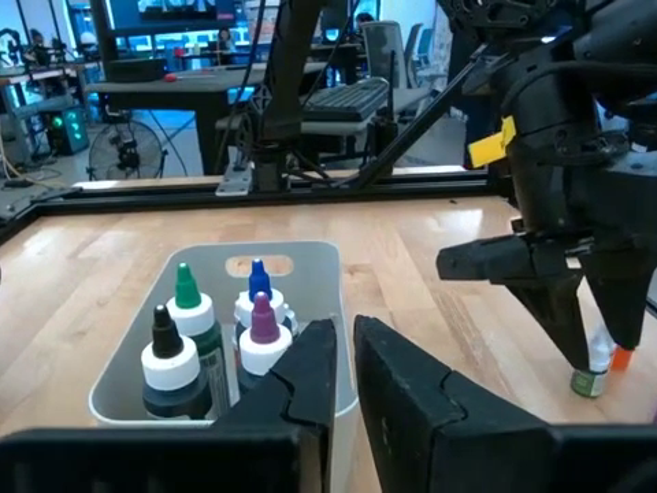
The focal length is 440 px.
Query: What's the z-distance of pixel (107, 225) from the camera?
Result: Maybe 0.635 metres.
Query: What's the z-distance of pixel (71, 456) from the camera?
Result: Maybe 0.034 metres.
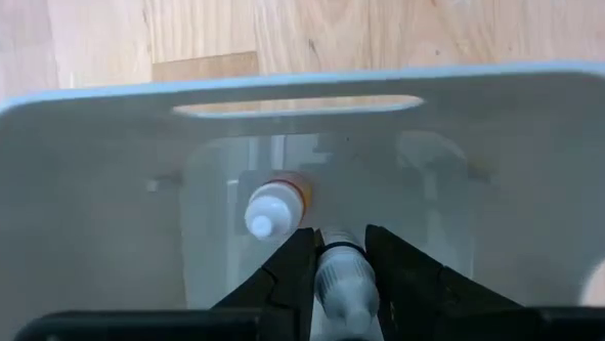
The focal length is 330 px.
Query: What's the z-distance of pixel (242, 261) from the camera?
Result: Maybe 0.141 metres.
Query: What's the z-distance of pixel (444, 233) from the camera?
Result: Maybe 0.128 metres.
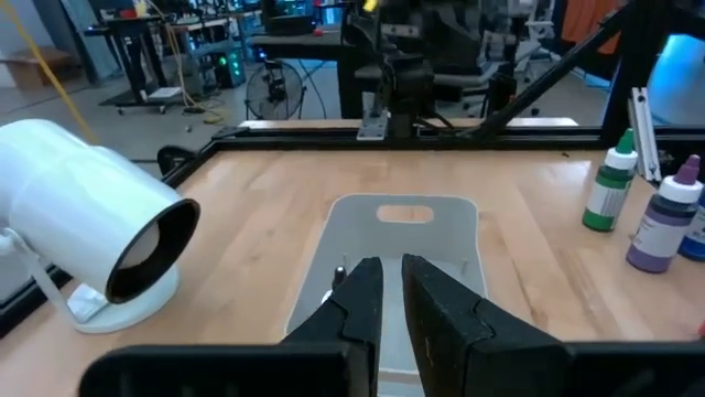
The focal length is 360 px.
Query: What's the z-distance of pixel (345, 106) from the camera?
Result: Maybe 1.101 metres.
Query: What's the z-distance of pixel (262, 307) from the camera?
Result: Maybe 0.355 metres.
